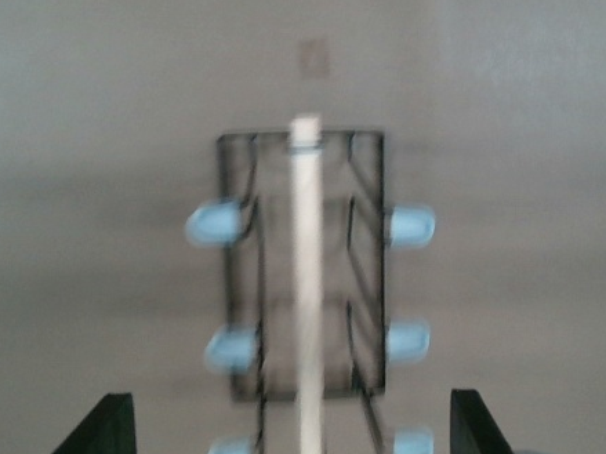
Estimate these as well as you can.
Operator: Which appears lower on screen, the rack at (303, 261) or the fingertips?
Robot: The fingertips are lower in the image.
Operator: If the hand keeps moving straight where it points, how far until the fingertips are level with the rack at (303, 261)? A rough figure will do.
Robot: 11 cm in the pointing direction.
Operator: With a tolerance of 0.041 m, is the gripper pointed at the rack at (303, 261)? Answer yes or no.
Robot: Yes.
